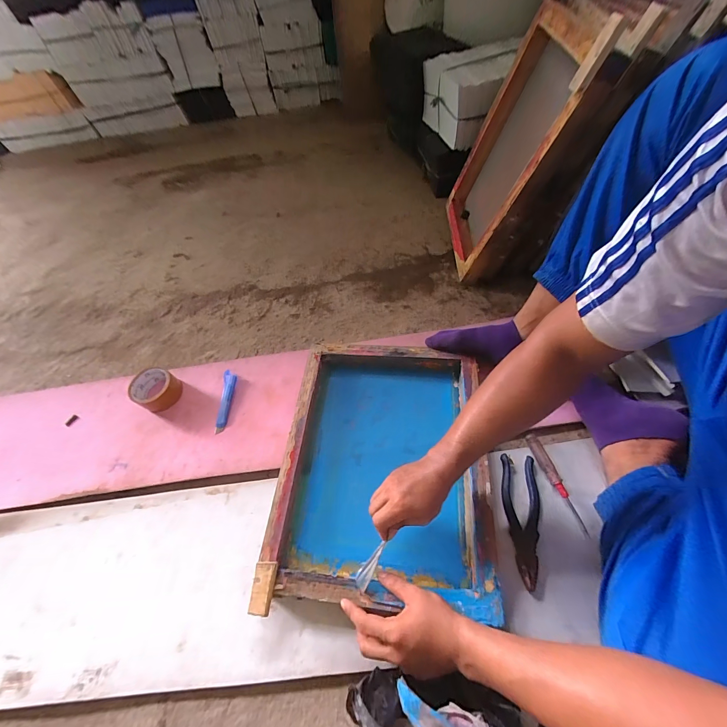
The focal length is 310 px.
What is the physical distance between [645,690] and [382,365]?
1.731 feet

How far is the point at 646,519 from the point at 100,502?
2.942 ft

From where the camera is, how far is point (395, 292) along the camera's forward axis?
2.723 ft

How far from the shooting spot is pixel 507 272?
0.76 meters

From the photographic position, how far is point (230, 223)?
1.06 m

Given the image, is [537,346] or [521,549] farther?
[521,549]

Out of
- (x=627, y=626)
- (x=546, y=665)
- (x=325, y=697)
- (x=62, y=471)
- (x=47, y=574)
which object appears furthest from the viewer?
(x=62, y=471)

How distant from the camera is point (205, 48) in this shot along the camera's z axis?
1361mm

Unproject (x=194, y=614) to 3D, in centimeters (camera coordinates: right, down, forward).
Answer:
(-26.0, 38.4, 48.2)

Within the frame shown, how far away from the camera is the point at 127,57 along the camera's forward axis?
134.1cm

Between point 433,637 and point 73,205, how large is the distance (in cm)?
175.1

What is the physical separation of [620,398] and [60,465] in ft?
3.48

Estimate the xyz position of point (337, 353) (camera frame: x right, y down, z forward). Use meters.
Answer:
(-0.057, -0.022, 0.680)

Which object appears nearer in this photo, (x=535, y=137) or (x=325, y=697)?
(x=325, y=697)

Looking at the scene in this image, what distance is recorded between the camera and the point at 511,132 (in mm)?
737

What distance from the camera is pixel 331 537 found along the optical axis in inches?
20.78

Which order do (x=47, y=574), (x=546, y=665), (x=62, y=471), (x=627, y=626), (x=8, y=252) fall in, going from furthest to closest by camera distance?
(x=8, y=252)
(x=62, y=471)
(x=47, y=574)
(x=627, y=626)
(x=546, y=665)

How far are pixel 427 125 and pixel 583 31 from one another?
62.1 centimetres

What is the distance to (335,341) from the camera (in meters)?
0.76

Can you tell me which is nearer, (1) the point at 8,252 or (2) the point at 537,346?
(2) the point at 537,346

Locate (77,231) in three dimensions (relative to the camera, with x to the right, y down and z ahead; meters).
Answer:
(-1.030, -0.474, 1.130)

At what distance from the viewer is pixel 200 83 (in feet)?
4.75

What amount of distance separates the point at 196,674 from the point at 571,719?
467 millimetres
